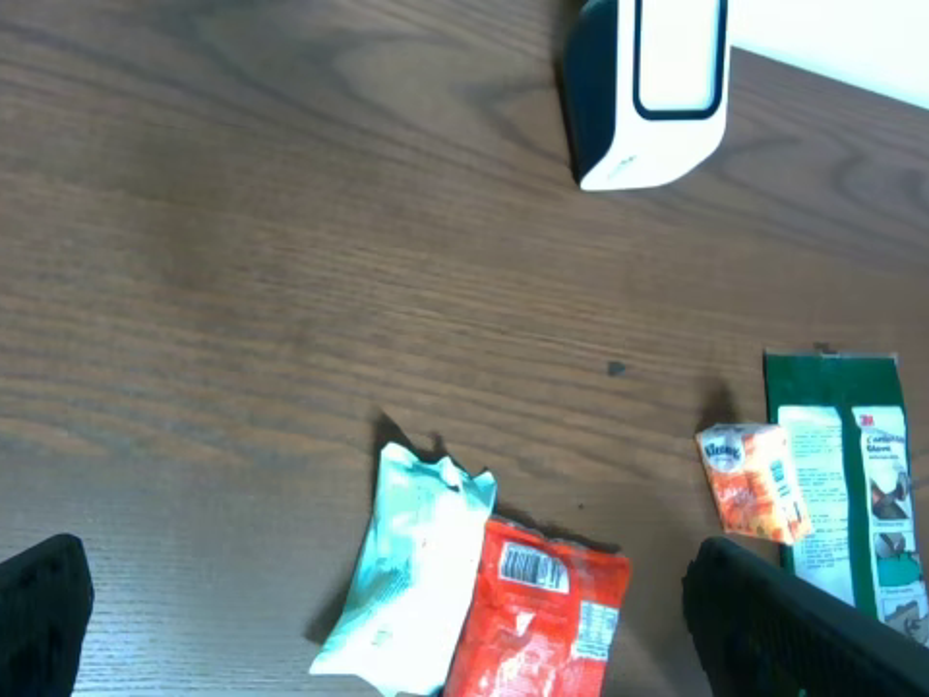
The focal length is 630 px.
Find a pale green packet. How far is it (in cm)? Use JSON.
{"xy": [391, 639], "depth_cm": 33.7}
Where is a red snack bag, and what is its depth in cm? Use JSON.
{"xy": [552, 583], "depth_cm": 36.5}
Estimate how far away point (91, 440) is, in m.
0.33
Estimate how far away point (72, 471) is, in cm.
32.2
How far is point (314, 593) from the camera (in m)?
0.35
